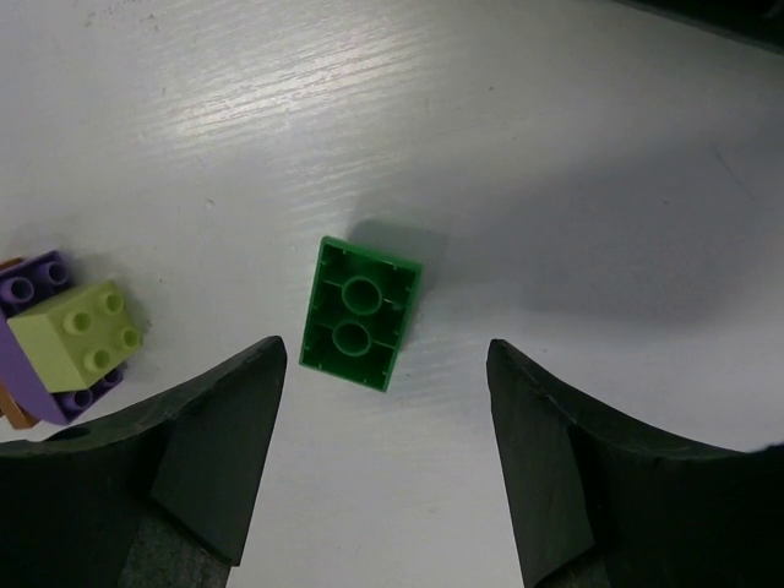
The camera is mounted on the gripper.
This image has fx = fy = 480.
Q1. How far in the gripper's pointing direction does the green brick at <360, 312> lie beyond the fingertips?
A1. 9mm.

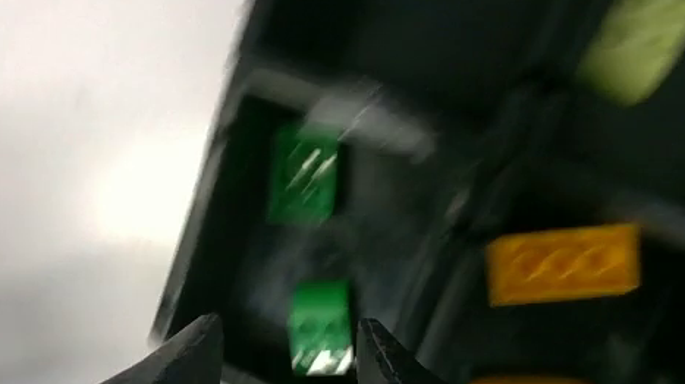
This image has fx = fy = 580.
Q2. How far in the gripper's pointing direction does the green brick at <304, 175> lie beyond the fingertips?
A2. 148mm.

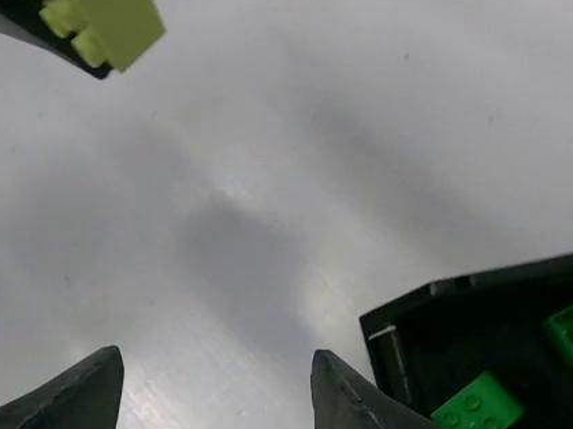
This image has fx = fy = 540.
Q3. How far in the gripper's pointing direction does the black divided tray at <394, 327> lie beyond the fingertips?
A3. 106mm.

